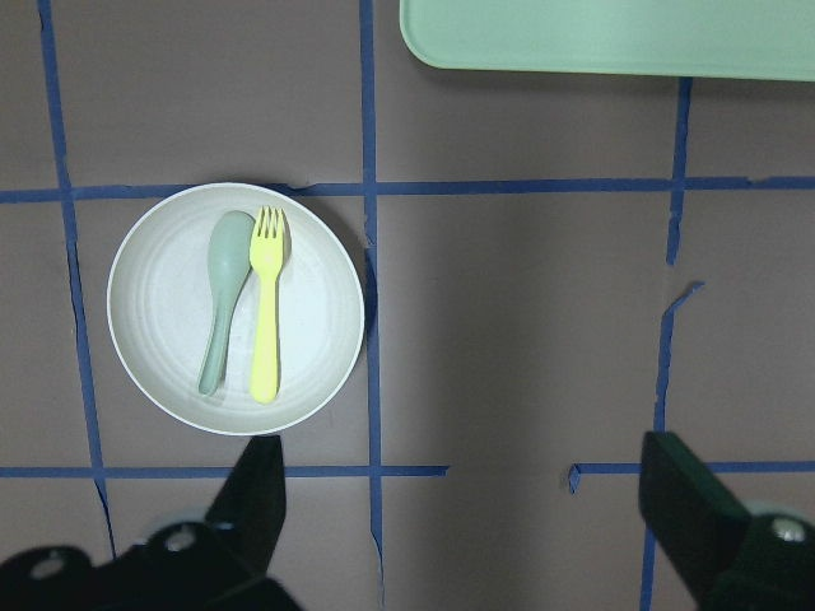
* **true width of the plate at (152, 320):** 20.2 centimetres
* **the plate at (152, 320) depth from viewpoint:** 48.6 centimetres
